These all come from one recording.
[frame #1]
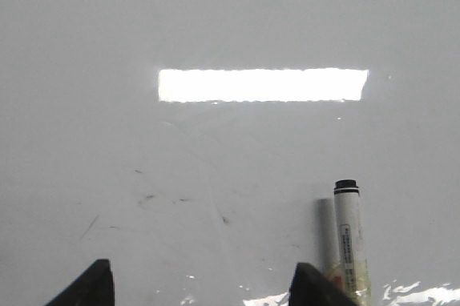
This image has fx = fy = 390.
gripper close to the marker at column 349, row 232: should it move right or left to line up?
right
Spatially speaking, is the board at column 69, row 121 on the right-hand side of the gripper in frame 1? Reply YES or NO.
NO.
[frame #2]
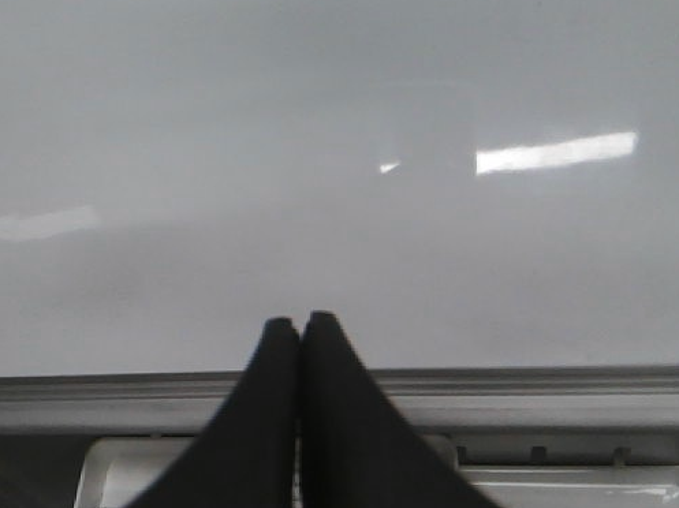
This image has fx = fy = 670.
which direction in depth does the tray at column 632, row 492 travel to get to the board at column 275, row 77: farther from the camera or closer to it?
closer
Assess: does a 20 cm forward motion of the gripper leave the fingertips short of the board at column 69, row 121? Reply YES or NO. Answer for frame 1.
NO.
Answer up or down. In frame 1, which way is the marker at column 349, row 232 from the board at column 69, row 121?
down
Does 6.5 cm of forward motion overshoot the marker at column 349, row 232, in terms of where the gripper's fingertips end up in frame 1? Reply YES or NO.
NO.
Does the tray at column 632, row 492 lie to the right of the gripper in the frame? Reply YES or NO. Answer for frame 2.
YES.
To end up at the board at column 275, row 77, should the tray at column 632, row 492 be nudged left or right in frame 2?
left
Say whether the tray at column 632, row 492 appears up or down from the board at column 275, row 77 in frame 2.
down
